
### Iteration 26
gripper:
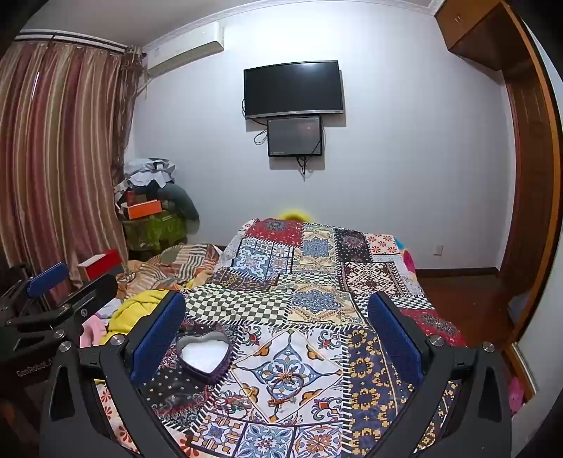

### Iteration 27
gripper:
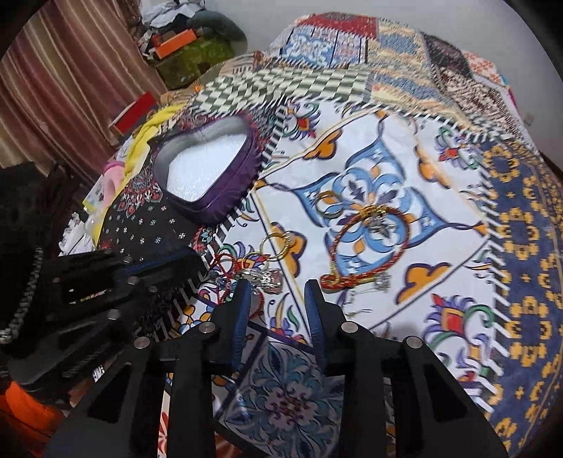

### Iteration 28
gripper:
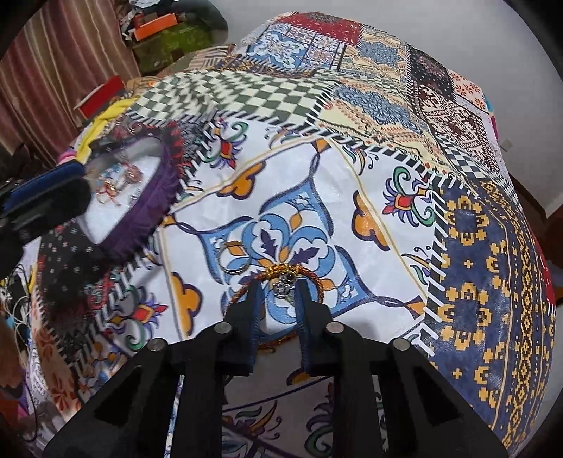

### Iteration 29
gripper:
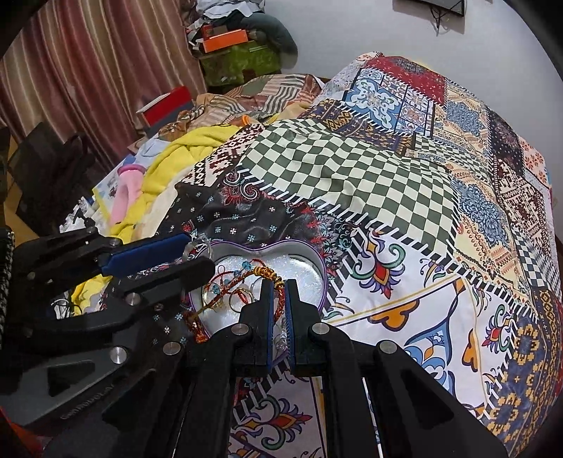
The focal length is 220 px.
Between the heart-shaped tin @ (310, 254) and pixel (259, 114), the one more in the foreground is the heart-shaped tin @ (310, 254).
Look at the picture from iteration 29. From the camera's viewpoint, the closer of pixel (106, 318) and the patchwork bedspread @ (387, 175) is pixel (106, 318).
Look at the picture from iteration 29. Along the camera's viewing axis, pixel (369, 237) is 16.5cm out.
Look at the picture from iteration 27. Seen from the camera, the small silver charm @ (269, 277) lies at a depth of 14.0cm.
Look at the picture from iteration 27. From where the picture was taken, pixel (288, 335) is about 11.5cm away.
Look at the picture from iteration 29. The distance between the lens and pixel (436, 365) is 11.1cm.
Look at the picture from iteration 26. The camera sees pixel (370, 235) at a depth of 91.4cm.
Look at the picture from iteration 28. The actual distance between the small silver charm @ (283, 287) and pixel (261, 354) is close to 4.2cm.
